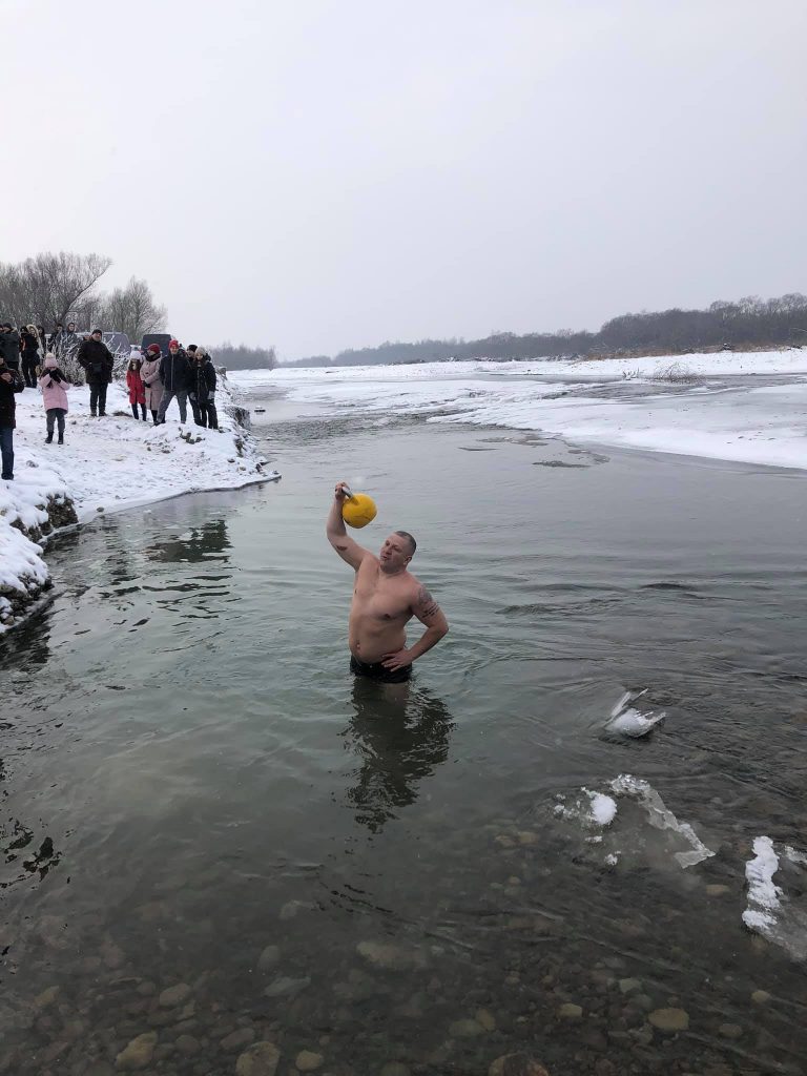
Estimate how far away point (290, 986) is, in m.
2.809
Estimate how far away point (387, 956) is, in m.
2.945
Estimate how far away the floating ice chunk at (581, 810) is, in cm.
386.1
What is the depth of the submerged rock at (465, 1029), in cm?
261.1
